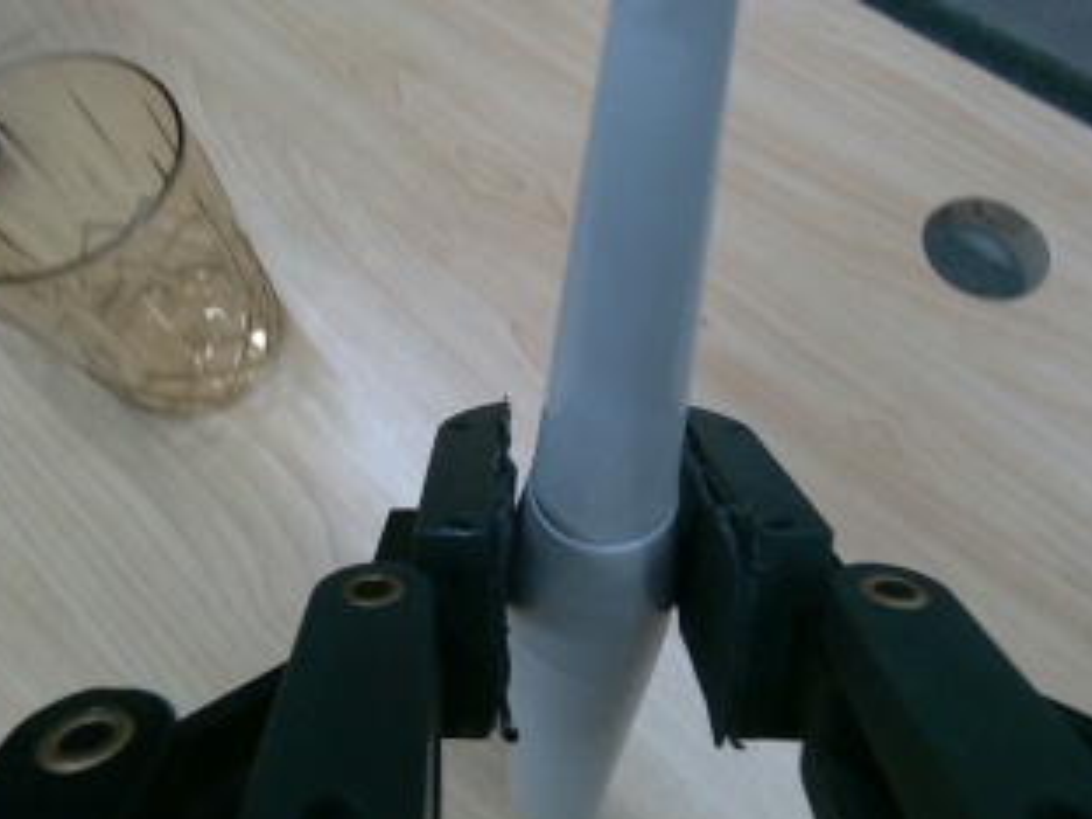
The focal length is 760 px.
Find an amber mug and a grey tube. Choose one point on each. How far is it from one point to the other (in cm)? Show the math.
Amber mug: at (89, 225), depth ≈ 26.8 cm
Grey tube: at (621, 351), depth ≈ 7.9 cm
Gap across the image ≈ 17.5 cm
Depth gap = 26.8 - 7.9 = 18.9 cm
Straight-line distance = √(gap across the image² + depth gap²) = √(17.5² + 18.9²) = 25.8 cm
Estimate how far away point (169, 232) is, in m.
0.21
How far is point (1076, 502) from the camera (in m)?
0.26
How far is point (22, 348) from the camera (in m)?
0.30
